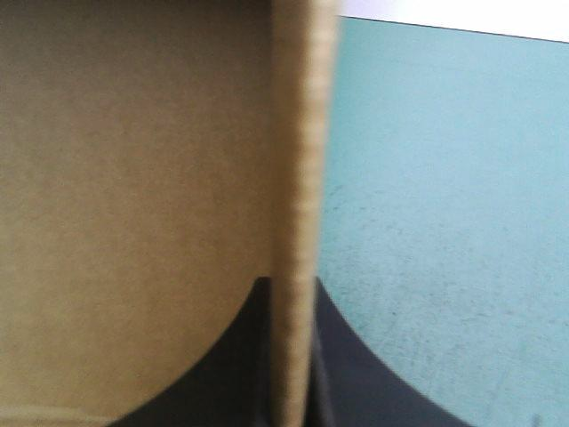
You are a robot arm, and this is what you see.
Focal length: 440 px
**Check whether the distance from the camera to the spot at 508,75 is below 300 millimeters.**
No

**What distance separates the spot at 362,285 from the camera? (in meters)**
About 0.368 meters.

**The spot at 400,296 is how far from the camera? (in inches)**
I'd say 14.2 inches.

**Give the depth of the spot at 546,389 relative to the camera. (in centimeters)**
Close to 31.8 centimeters.

